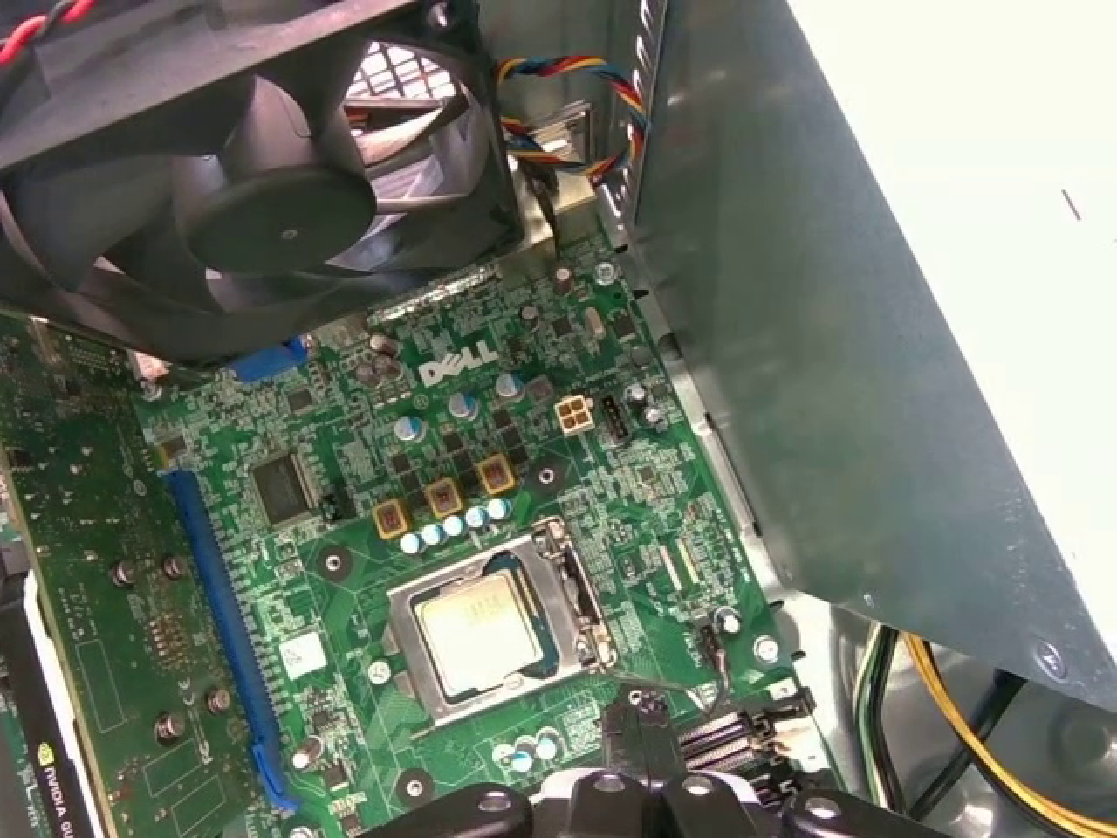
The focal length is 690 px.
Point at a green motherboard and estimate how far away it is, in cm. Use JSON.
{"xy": [466, 528], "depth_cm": 22.1}
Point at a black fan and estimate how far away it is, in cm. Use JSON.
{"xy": [203, 210], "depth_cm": 12.1}
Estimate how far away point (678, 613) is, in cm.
21.9
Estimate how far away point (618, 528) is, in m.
0.223
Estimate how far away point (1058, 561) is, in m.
0.083
